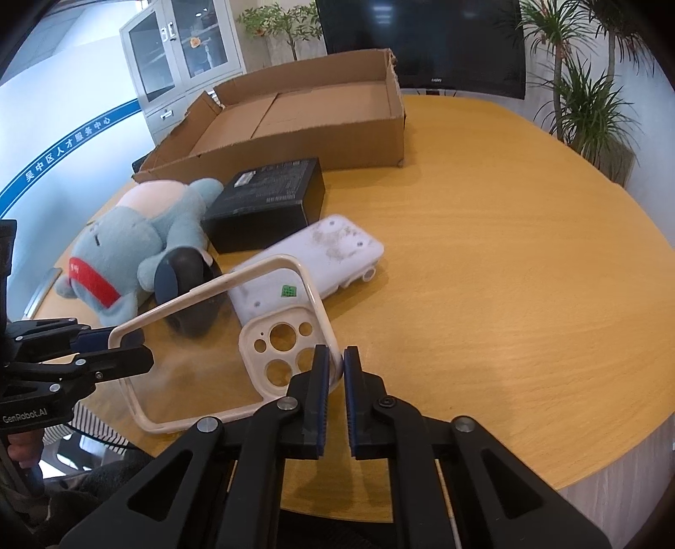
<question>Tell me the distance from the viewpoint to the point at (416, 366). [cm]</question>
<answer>13.6 cm</answer>
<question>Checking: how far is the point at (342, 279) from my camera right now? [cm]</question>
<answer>15.4 cm</answer>
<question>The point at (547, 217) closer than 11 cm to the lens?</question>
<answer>No</answer>
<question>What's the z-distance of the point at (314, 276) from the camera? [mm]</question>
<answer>153 mm</answer>
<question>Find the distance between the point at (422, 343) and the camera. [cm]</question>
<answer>14.5 cm</answer>
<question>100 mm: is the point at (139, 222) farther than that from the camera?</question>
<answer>Yes</answer>
